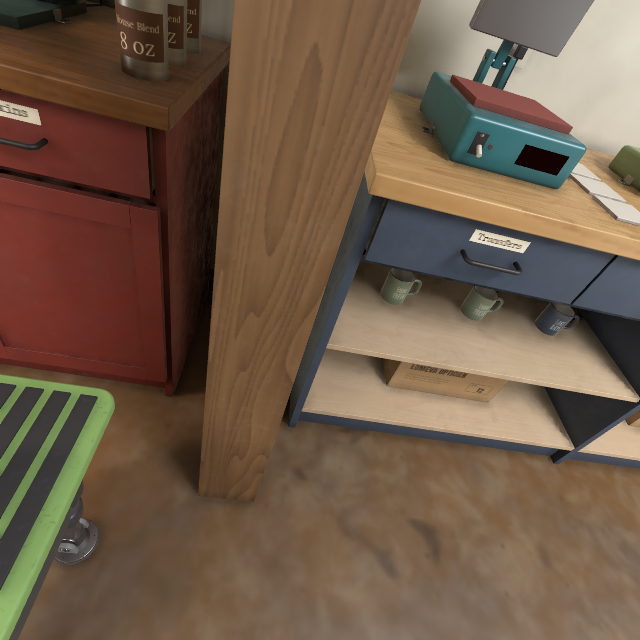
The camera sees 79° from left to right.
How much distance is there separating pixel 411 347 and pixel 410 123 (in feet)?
1.880

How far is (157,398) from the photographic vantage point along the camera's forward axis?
4.070 feet

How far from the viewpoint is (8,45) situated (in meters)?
0.644

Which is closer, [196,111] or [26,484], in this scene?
[26,484]

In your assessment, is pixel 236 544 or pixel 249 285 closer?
pixel 249 285

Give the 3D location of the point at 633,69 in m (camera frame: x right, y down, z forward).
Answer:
(0.889, -0.710, 1.090)

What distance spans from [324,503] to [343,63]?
110.1 cm

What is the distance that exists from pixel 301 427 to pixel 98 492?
59.9 cm

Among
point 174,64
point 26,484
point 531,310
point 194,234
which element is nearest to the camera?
point 26,484

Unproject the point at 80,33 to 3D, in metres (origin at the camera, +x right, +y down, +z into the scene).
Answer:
(-0.490, -0.586, 0.786)

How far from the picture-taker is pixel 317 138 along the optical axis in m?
0.407

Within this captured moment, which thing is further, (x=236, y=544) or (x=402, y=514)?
(x=402, y=514)

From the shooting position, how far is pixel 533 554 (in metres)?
1.181

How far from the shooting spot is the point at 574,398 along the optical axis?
4.613 feet

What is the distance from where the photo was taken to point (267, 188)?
1.464ft

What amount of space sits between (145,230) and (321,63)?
57.8 centimetres

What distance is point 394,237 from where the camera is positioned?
2.480ft

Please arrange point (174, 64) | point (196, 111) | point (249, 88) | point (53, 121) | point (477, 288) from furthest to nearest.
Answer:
point (477, 288) > point (196, 111) > point (174, 64) > point (53, 121) > point (249, 88)

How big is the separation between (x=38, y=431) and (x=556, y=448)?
1521 millimetres

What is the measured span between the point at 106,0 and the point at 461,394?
157.4 centimetres

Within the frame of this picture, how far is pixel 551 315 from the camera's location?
1.253m

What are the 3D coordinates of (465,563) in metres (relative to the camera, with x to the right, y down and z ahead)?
(0.421, 0.704, 1.113)

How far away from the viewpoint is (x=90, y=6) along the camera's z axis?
37.43 inches
